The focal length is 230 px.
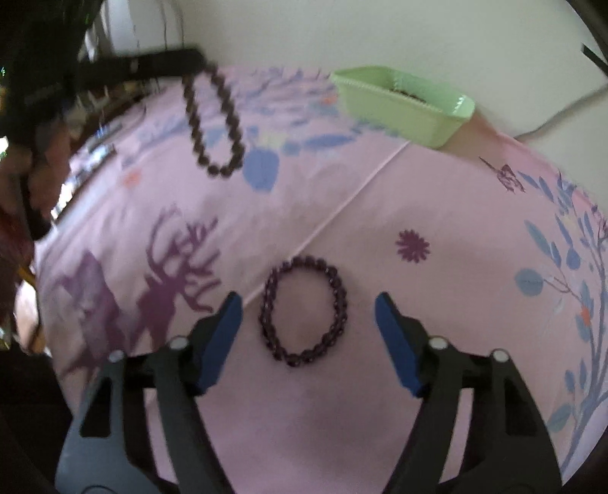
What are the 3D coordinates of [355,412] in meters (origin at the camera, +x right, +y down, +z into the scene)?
(0.025, 0.090, 0.096)

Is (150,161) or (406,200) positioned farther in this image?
(150,161)

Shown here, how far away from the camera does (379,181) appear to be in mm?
191

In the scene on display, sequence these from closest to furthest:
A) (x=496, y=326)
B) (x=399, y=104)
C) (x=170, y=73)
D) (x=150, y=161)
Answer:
(x=170, y=73)
(x=496, y=326)
(x=399, y=104)
(x=150, y=161)

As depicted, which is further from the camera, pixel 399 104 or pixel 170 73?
pixel 399 104

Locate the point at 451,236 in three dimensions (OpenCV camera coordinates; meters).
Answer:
(0.110, -0.003, 0.155)

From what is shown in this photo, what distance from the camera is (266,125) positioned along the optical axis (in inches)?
10.14

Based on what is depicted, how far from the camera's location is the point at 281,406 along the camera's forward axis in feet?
0.330

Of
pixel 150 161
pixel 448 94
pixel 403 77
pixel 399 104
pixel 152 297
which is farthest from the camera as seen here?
pixel 403 77

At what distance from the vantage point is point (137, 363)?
0.205 ft

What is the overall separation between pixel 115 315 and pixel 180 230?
0.300 feet

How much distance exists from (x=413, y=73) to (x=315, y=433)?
460 mm

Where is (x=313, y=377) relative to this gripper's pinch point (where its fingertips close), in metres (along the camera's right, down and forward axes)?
(0.002, 0.036, -0.020)

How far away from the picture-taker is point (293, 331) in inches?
4.90

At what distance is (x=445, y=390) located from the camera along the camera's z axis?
0.051m

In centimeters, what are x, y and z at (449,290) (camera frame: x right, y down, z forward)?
(9.3, 3.3, 13.1)

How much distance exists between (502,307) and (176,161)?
34.1 centimetres

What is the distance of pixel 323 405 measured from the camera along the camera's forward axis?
0.328 ft

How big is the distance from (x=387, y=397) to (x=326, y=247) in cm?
10.2

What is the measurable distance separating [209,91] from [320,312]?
0.474 m

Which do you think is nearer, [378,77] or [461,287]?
[461,287]

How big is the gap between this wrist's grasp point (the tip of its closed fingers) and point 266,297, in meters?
0.026

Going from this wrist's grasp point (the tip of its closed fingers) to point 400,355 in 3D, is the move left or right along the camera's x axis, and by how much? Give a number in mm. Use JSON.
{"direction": "right", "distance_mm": 35}

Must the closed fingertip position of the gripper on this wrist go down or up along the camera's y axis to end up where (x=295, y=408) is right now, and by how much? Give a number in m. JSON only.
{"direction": "down", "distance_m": 0.052}

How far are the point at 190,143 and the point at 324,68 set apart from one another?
320 mm

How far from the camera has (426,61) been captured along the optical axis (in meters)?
0.255

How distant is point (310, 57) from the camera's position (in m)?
0.374
